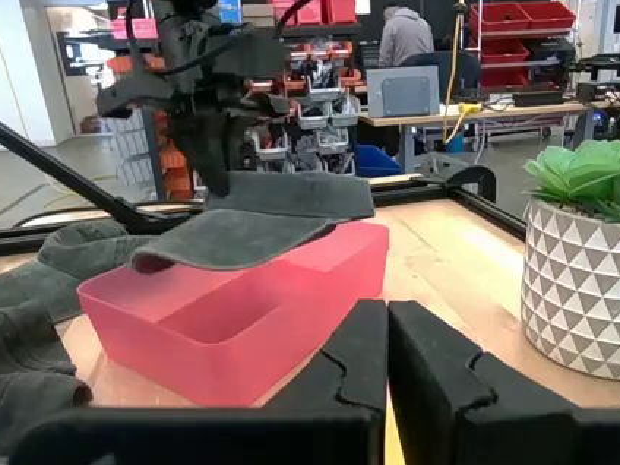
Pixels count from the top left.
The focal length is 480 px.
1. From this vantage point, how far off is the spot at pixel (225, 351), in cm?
32.4 cm
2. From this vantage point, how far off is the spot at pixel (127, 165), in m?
3.031 m
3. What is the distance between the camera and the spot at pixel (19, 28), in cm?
463.2 cm
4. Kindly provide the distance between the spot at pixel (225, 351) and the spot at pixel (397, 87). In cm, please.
214.3 cm
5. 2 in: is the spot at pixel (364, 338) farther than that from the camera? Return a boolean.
true
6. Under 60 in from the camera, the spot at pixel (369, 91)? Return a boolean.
false
